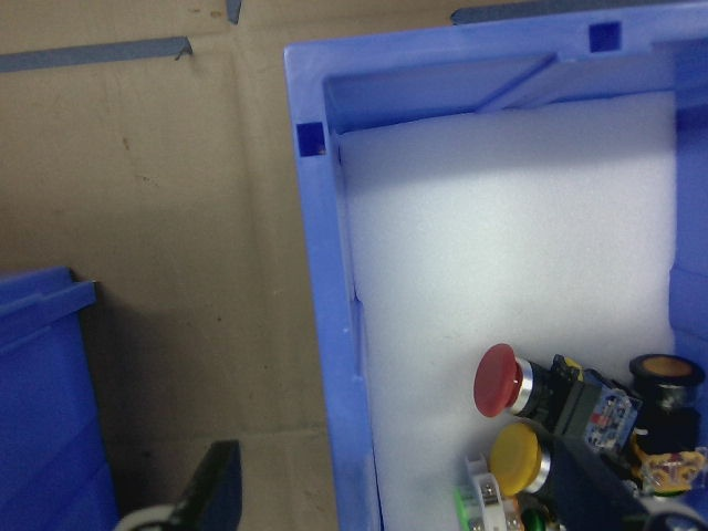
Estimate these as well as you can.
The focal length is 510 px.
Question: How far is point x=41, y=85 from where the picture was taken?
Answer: 28.5 cm

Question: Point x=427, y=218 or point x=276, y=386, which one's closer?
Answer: Point x=427, y=218

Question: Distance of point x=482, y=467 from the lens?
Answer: 28.1 cm

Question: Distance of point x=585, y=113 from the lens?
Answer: 26.2 cm

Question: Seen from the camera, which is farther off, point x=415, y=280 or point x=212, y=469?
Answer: Point x=415, y=280

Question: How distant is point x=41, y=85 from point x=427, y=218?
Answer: 22.7 cm

